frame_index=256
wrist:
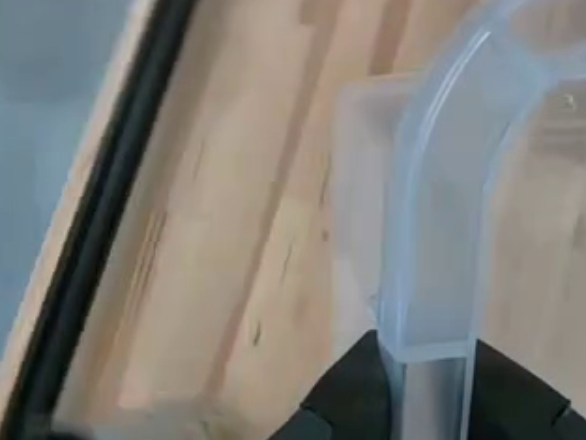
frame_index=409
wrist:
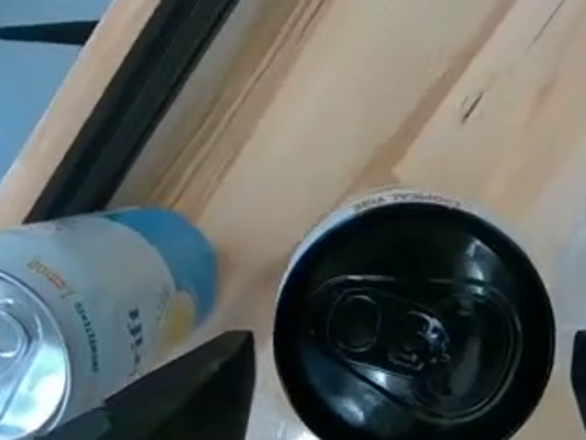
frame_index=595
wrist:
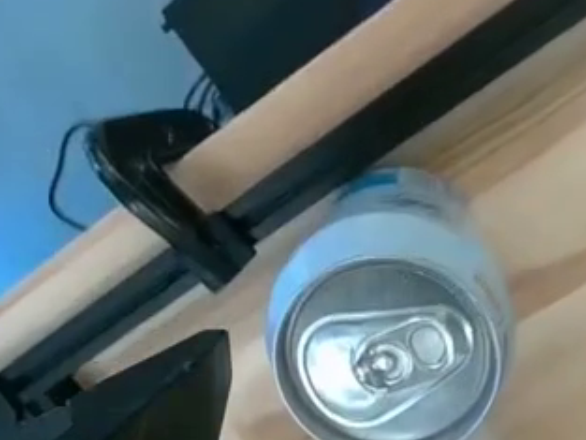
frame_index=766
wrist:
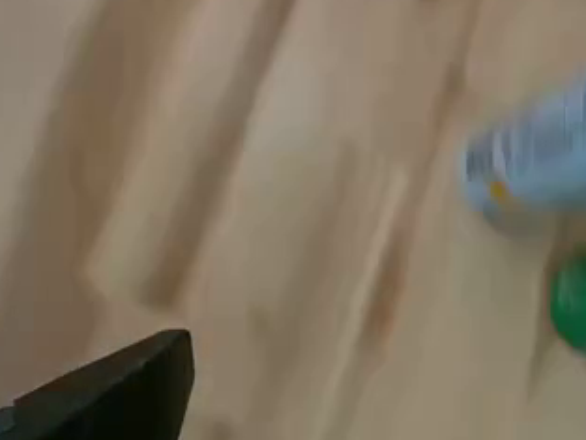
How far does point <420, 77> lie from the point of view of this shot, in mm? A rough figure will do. I'd estimate 333mm.
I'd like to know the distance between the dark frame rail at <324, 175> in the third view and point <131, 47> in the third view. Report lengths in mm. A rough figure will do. Just about 976mm.
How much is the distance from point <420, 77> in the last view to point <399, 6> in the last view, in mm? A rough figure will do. They're about 41mm apart.
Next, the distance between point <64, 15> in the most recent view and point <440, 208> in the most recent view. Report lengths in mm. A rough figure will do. Around 207mm, point to point.
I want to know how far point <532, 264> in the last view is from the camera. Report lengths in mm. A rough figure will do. It's about 333mm away.
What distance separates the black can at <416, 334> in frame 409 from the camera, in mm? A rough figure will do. 106mm.
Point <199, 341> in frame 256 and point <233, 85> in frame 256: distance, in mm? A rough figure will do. Estimated: 164mm.
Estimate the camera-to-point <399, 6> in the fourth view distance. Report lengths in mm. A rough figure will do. It's roughly 335mm from the lens.
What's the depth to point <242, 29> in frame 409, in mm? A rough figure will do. About 264mm.
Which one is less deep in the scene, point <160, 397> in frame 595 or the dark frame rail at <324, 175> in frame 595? Point <160, 397> in frame 595 is closest.
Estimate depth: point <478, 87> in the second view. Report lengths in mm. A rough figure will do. Roughly 250mm.
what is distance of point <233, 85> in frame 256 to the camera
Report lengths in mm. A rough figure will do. Looks like 402mm.
